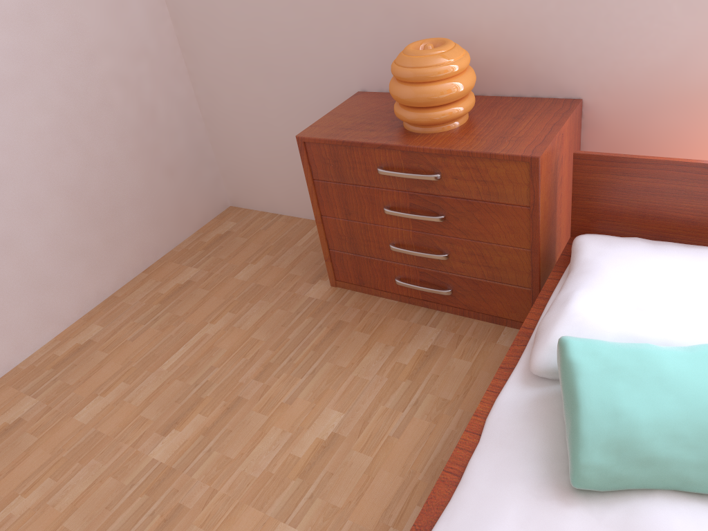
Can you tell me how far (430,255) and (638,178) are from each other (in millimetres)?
649

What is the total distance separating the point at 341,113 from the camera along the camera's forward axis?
2.14m

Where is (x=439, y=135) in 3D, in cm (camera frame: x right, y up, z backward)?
(26, 39, -184)

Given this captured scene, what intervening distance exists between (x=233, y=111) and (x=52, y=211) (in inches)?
34.1

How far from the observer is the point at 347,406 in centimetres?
184

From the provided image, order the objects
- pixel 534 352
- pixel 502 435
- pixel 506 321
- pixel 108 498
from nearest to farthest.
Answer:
pixel 502 435
pixel 534 352
pixel 108 498
pixel 506 321

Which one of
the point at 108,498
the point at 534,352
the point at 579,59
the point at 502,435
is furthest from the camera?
the point at 579,59

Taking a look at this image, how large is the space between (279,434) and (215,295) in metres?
0.83

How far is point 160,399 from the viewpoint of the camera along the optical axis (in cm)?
200

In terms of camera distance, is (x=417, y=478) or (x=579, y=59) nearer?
(x=417, y=478)

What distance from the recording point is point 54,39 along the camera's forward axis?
7.19 ft

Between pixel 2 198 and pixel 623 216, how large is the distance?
2032mm

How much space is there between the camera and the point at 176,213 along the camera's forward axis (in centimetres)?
281

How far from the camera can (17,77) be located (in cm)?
211

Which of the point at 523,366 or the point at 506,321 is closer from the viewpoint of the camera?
the point at 523,366

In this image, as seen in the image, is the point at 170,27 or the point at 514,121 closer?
the point at 514,121

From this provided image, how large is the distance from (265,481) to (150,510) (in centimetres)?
32

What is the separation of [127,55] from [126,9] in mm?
173

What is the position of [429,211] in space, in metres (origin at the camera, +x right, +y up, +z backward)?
(0.23, 0.17, -1.92)

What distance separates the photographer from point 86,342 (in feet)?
7.65

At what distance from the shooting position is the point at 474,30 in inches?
76.2

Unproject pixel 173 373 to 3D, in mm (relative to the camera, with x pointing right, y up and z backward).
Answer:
(-616, -370, -2097)

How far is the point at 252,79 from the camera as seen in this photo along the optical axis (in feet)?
8.34
